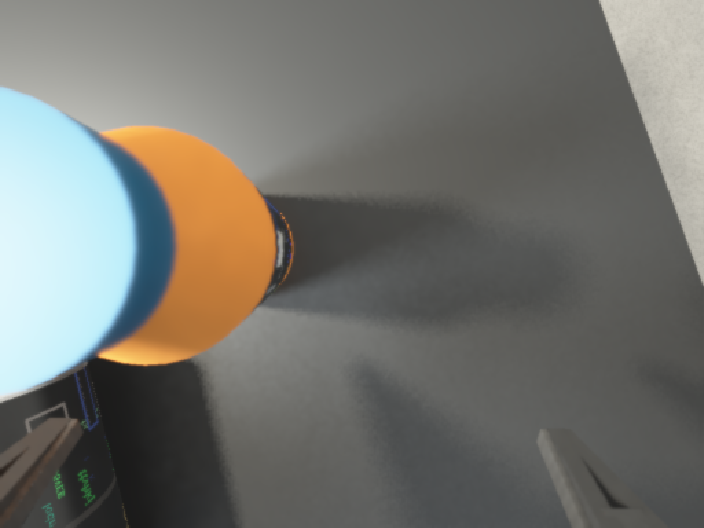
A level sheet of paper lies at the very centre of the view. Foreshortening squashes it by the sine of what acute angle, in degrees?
85
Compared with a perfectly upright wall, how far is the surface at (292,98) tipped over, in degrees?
90
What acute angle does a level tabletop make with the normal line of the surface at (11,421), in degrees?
34
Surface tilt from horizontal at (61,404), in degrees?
77
